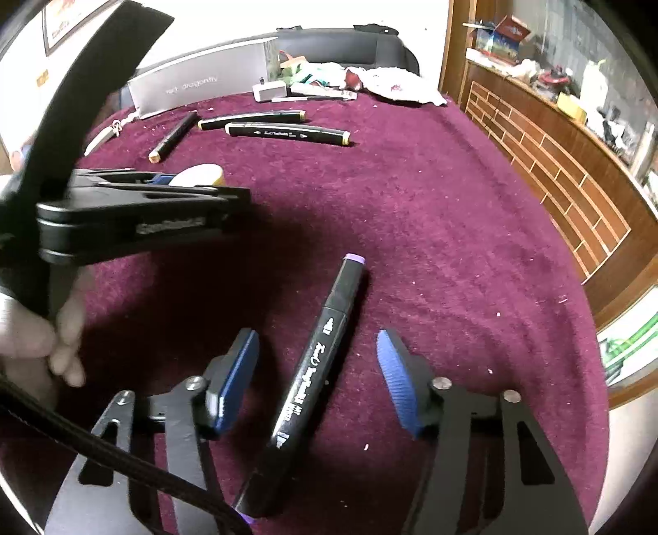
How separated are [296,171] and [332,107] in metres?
0.17

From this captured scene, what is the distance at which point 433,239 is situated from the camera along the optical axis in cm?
16.0

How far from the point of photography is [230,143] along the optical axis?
24.6 cm

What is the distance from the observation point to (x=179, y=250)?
160 millimetres

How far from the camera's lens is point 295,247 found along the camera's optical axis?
0.16m

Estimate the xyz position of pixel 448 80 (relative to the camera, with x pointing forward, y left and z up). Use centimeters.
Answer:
(100.8, -76.5, 109.6)

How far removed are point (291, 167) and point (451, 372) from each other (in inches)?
7.77

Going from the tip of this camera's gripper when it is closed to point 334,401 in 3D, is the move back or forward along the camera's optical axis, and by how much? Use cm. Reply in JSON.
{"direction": "back", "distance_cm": 2.3}

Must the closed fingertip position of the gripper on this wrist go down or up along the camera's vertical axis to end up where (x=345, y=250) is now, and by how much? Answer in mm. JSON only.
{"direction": "up", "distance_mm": 49}

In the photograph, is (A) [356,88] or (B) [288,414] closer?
(B) [288,414]

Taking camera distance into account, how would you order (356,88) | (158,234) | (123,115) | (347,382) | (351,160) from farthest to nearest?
(123,115), (356,88), (351,160), (347,382), (158,234)

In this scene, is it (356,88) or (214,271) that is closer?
(214,271)

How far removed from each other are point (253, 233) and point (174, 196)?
72 mm

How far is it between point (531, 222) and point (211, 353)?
277 millimetres

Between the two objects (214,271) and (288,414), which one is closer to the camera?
(288,414)

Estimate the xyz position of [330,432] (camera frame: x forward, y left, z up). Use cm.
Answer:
(9.8, -0.6, -7.3)

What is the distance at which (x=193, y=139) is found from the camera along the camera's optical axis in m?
0.26

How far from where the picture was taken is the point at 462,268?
0.15 metres

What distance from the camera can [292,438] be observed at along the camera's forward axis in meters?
0.09

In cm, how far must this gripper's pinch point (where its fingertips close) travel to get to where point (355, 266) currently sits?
4.3

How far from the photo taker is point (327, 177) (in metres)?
0.20

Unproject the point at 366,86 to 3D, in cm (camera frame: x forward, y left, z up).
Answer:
(30.9, -7.6, 28.1)

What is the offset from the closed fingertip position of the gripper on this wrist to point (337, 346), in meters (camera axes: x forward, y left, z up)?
(-0.019, -0.009, 0.002)

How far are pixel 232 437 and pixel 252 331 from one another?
0.05 meters

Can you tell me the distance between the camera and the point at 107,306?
134 millimetres

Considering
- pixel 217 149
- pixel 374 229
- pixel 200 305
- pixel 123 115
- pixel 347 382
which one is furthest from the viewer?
pixel 123 115

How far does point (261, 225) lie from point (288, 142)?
123mm
